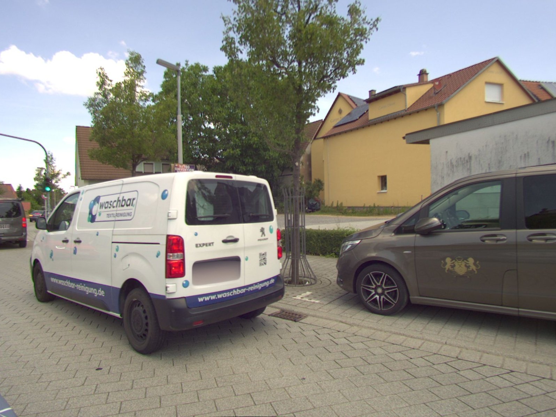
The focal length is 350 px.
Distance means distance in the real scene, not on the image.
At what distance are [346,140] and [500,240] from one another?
26146 mm

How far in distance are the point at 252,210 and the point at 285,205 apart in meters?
0.54

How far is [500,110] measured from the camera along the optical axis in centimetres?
803

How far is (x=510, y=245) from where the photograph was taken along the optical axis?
3.98m

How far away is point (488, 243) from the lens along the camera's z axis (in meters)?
4.06

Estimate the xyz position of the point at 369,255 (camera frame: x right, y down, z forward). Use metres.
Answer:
(1.27, 0.63, 4.96)

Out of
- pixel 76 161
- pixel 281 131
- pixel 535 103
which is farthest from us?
pixel 76 161

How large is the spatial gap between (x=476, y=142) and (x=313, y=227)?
6.34m

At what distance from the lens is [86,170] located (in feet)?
104

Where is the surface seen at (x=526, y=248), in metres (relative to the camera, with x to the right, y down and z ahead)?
(2.64, 0.41, 3.92)

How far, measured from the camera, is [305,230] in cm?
367

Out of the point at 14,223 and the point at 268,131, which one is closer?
the point at 268,131

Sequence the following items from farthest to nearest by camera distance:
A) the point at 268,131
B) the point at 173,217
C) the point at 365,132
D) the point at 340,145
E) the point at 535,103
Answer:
the point at 340,145, the point at 365,132, the point at 535,103, the point at 268,131, the point at 173,217

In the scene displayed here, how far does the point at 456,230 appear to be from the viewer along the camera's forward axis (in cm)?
432

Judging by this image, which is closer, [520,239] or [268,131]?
[520,239]

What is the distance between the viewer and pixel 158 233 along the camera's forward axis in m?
3.32

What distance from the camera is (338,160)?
99.3 feet

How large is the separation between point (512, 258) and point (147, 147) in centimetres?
953

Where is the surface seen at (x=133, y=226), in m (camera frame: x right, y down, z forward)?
(-1.55, 0.19, 3.62)

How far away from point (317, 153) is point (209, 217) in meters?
37.7

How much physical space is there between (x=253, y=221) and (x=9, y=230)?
1356cm

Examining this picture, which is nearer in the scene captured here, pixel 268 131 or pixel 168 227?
pixel 168 227

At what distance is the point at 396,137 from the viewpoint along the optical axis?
25.0 metres
